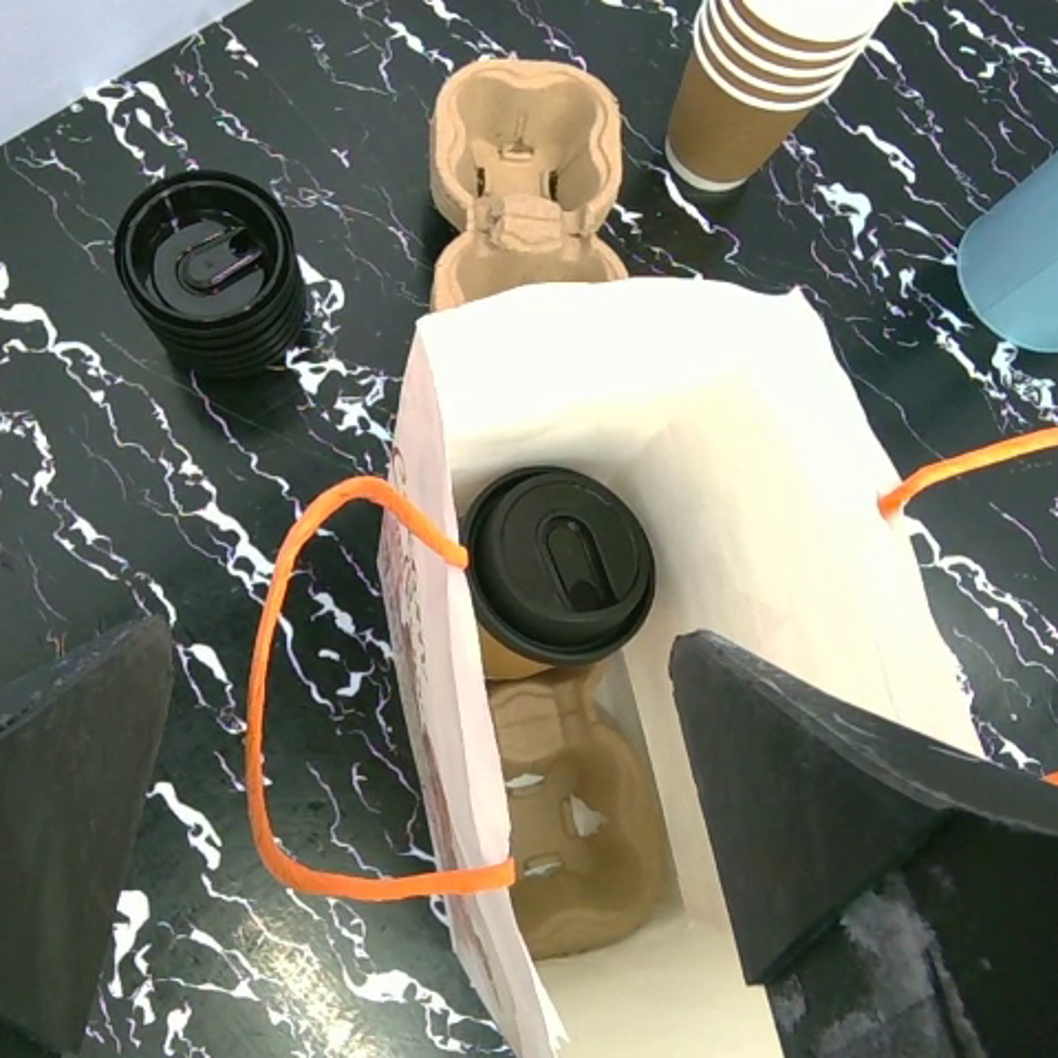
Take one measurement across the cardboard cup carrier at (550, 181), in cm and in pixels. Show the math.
Physical size: about 10.5 cm
Edge pixels: (433, 186), (620, 179)
Size in the image = sqrt((620 - 433)^2 + (186 - 179)^2) = 187 px
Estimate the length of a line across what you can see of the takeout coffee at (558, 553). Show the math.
Physical size: about 8.4 cm
Edge pixels: (544, 468), (577, 663)
Size in the image = sqrt((577 - 544)^2 + (663 - 468)^2) = 198 px
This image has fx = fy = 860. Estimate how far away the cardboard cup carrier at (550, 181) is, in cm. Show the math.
Depth = focal length * physical size / size in the image = 860 * 10.5 / 187 = 48.3 cm
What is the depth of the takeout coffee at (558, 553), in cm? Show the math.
Depth = focal length * physical size / size in the image = 860 * 8.4 / 198 = 36.5 cm
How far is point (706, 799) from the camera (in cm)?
13.2
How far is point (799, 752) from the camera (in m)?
0.10
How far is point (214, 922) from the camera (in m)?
0.43
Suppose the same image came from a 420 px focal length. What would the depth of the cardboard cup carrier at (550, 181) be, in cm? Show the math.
Depth = focal length * physical size / size in the image = 420 * 10.5 / 187 = 23.6 cm
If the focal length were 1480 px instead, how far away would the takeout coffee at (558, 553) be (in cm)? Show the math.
Depth = focal length * physical size / size in the image = 1480 * 8.4 / 198 = 62.8 cm
